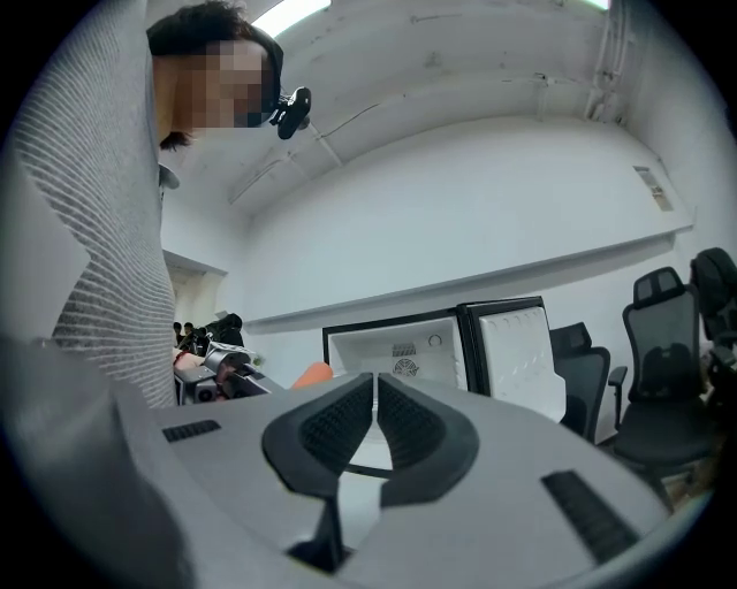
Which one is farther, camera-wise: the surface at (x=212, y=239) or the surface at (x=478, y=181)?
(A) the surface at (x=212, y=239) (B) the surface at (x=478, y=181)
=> (A) the surface at (x=212, y=239)
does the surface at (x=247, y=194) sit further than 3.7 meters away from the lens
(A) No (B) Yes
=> (A) No
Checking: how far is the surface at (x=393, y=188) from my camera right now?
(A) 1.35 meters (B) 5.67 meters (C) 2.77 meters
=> (A) 1.35 meters
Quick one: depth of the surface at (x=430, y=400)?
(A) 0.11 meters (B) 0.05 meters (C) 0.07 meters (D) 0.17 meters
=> (C) 0.07 meters
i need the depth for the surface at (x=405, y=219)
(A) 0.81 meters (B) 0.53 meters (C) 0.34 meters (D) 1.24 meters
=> (D) 1.24 meters
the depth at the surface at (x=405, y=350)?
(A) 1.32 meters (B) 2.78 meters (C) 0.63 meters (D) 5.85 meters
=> (C) 0.63 meters
